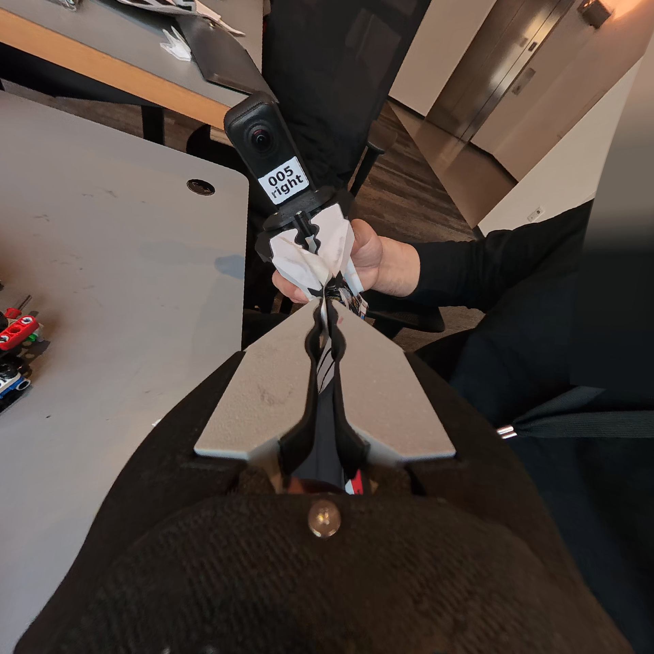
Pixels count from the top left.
I'd like to know which is nearer the camera: the point at (x=94, y=46) or the grey worktop at pixel (x=106, y=247).
grey worktop at pixel (x=106, y=247)

I'd like to know which is nearer the camera: the point at (x=6, y=102) or the point at (x=527, y=16).
point at (x=6, y=102)

I'd like to know which is nearer the camera: the point at (x=212, y=6) or the point at (x=100, y=362).
point at (x=100, y=362)

I'd like to know which is nearer the camera: the point at (x=79, y=443) or the point at (x=235, y=17).
point at (x=79, y=443)

Find the distance between the grey worktop at pixel (x=106, y=247) and the point at (x=235, y=17). I need it in millimetres.
759

